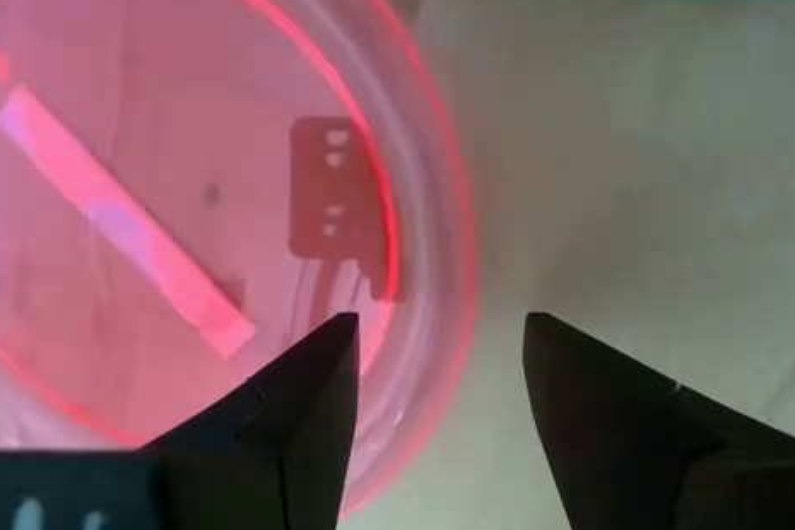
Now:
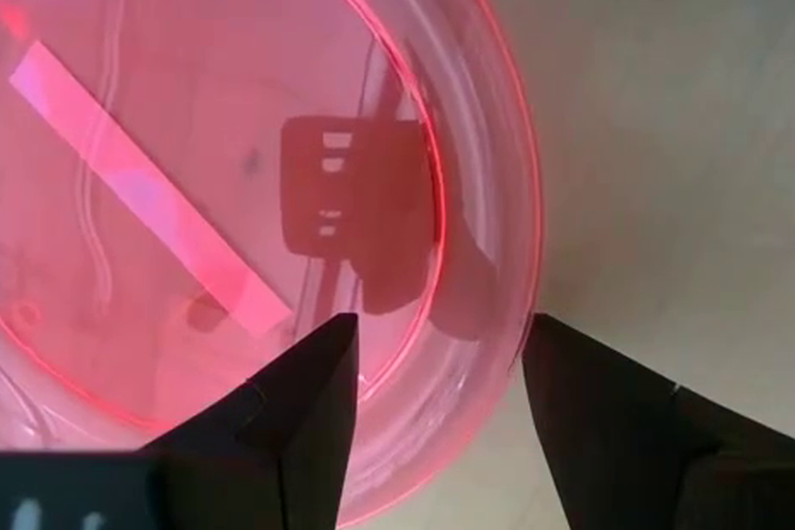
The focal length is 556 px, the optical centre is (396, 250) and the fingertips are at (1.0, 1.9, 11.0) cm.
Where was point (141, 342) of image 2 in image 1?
[113, 362]
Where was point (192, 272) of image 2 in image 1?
[164, 295]
